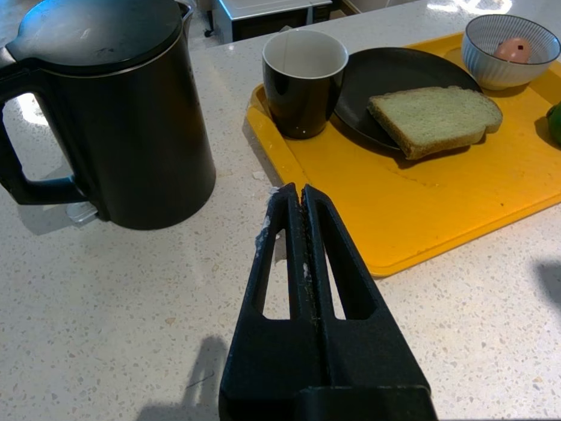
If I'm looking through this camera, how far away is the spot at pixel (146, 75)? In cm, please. Around 26.6 cm
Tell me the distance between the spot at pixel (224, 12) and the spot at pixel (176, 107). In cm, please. Around 164.2 cm
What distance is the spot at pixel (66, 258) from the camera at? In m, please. Around 0.365 m
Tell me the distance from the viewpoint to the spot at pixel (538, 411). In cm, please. Around 31.0 cm
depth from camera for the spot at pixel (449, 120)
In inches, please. Around 17.7 in
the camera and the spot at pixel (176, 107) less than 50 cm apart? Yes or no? Yes
